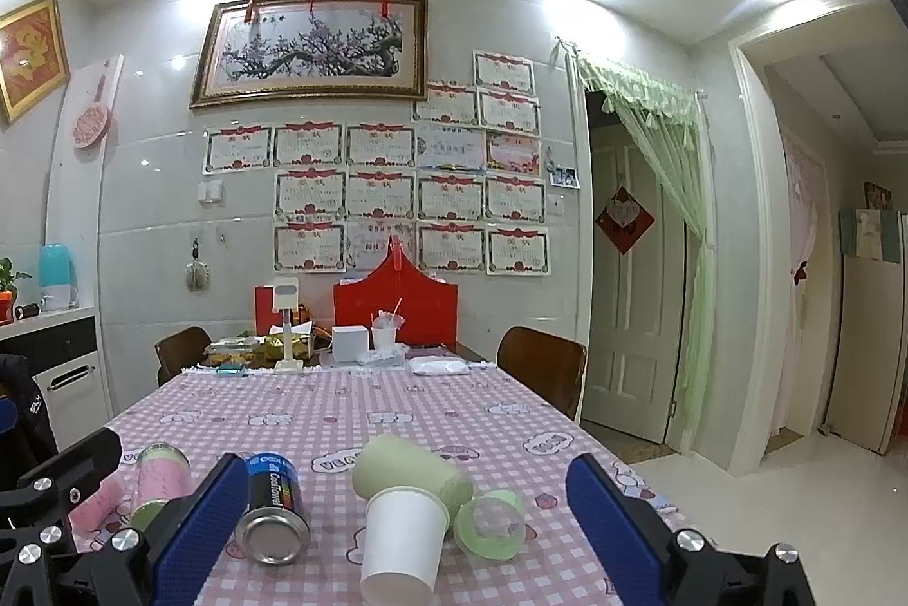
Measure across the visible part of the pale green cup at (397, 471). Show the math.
True span: about 12.2 cm
Edge pixels: (355, 461), (474, 490)
Apparent span = sqrt((474 - 355)^2 + (490 - 461)^2) = 122 px
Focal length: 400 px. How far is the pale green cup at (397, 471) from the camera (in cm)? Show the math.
Depth = focal length * true span / apparent span = 400 * 12.2 / 122 = 40.0 cm
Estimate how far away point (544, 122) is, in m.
1.454
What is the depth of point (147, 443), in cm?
51.9
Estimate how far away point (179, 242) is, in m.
1.356
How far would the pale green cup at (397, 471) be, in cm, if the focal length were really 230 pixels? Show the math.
Depth = focal length * true span / apparent span = 230 * 12.2 / 122 = 23.0 cm
